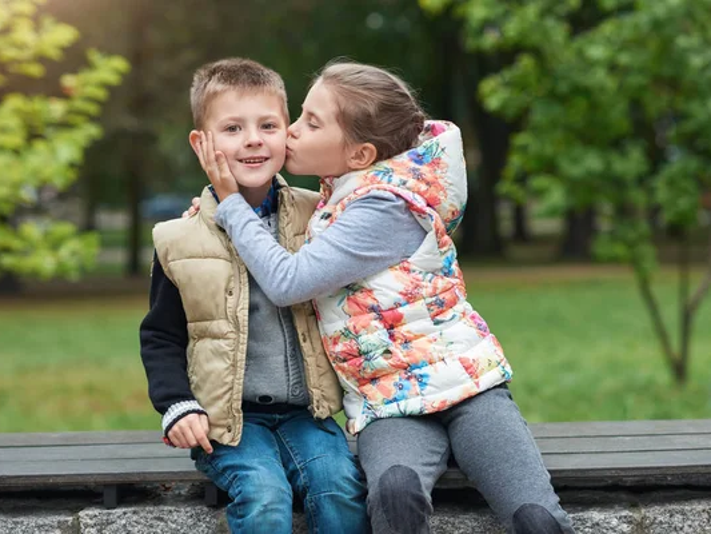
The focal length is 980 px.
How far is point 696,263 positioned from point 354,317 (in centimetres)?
2200

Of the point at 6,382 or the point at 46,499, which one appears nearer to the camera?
the point at 46,499

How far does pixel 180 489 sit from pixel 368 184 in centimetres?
110

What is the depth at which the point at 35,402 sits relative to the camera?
26.1ft

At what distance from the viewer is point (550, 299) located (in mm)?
16074

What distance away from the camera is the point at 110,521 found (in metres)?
2.92

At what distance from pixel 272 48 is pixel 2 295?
328 inches

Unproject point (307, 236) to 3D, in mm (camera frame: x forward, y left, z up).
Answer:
(2903, 142, 89)

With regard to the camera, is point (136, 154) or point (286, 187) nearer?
point (286, 187)

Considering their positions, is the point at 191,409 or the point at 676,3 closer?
the point at 191,409

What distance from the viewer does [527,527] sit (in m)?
2.52

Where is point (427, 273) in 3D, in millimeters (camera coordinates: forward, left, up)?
(2844, -209, -17)

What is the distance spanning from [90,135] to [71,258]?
108cm

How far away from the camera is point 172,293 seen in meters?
2.84

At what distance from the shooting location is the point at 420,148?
2899 mm

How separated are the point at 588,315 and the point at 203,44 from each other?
12.2 m

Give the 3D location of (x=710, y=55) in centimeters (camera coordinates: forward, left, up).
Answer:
(723, -262, 156)

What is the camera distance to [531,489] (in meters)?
2.59

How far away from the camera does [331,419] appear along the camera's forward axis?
2954mm

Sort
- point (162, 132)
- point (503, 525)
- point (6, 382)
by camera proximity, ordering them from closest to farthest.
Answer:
point (503, 525) → point (6, 382) → point (162, 132)

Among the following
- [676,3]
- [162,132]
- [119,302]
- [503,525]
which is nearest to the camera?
[503,525]

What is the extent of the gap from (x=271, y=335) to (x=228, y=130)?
2.01ft

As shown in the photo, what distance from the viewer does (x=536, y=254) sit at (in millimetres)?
30232
